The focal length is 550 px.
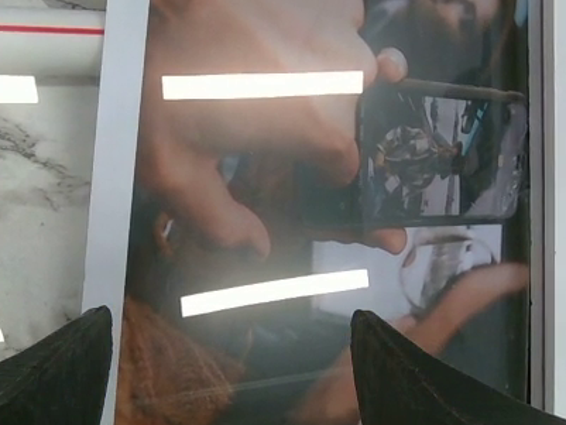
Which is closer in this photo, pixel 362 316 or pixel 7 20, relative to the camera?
pixel 362 316

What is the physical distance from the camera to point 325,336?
26.1cm

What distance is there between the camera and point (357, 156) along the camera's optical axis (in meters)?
0.266

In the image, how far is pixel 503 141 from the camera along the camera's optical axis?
0.303m

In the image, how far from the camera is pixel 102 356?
5.27 inches

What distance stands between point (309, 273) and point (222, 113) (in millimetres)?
82

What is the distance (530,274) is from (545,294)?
0.047 feet

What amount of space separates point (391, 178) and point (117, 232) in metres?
0.133

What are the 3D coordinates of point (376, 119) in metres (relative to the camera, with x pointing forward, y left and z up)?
(0.269, -0.044, 0.044)

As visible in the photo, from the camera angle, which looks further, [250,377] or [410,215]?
[410,215]

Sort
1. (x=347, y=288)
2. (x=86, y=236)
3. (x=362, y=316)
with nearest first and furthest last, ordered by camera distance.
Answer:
(x=362, y=316), (x=86, y=236), (x=347, y=288)

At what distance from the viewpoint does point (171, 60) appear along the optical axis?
227mm

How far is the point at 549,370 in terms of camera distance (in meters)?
0.301

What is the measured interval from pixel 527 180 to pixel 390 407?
0.242 metres

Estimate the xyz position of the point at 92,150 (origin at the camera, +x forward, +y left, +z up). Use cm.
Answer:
(23.9, 8.3, 2.7)

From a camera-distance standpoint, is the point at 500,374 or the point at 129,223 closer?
the point at 129,223

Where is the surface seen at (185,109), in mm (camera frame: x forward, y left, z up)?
(230, 40, 42)

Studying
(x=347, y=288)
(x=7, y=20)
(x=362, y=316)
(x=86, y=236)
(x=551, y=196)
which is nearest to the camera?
(x=362, y=316)

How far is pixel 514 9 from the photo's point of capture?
30.3cm

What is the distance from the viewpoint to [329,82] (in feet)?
0.847

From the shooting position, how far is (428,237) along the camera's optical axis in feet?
0.935

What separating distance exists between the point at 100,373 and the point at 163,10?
0.499ft
